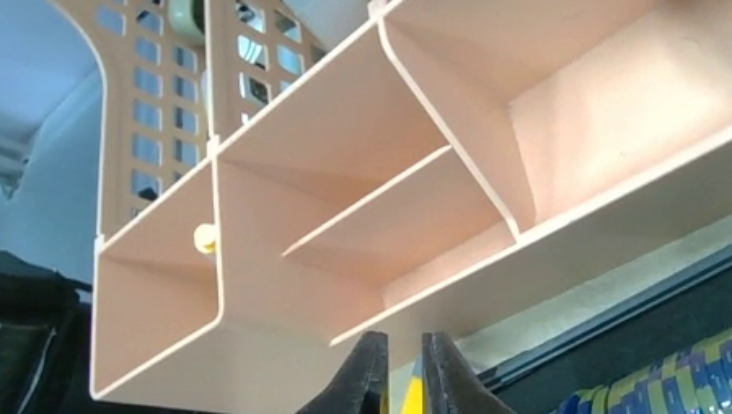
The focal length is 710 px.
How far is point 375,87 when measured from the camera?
227mm

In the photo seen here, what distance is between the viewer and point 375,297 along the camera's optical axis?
27.3cm

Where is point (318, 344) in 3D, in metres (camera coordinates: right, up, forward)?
(-0.016, -0.048, 0.245)

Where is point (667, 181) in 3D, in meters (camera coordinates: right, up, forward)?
(0.079, 0.007, 0.181)

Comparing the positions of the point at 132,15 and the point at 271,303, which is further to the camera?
the point at 132,15

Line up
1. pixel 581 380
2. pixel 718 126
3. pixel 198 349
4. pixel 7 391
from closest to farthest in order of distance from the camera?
pixel 581 380, pixel 718 126, pixel 198 349, pixel 7 391

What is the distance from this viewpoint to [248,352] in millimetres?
240

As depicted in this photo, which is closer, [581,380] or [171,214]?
[581,380]

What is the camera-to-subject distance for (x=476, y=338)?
25.2cm

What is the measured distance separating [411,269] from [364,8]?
0.098m

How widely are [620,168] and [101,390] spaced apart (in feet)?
0.627

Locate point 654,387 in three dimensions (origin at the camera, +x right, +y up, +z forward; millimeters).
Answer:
(60, -37, 140)

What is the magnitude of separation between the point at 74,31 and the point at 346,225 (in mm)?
423

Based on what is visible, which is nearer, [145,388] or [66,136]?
[145,388]

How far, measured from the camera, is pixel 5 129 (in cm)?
64.5

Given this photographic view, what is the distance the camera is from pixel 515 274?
0.708 ft

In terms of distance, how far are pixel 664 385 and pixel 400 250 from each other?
5.04 inches

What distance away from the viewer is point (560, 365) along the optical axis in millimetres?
172

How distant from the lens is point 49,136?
0.624 meters

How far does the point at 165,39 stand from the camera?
1.236ft

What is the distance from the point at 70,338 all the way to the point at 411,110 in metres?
0.187

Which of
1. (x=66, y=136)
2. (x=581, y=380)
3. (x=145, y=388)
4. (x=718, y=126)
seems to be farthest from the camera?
(x=66, y=136)

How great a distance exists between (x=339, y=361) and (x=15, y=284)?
0.138m
